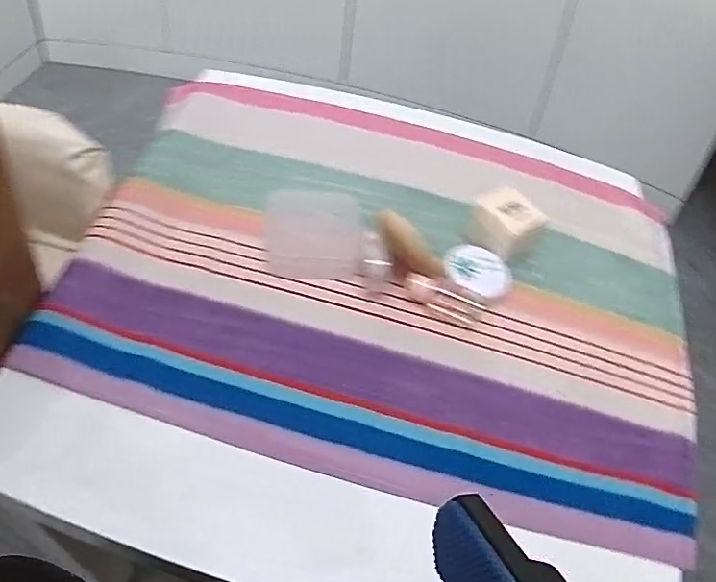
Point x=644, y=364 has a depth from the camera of 49.4 cm.
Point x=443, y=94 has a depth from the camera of 136.3 cm.
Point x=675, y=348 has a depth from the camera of 51.5 cm.
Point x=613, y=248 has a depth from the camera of 58.4 cm.
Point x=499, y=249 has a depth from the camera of 51.8 cm.
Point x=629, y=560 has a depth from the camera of 37.6 cm.
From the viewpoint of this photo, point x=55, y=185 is 49.4 cm away.
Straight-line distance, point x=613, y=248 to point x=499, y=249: 16.1 cm.
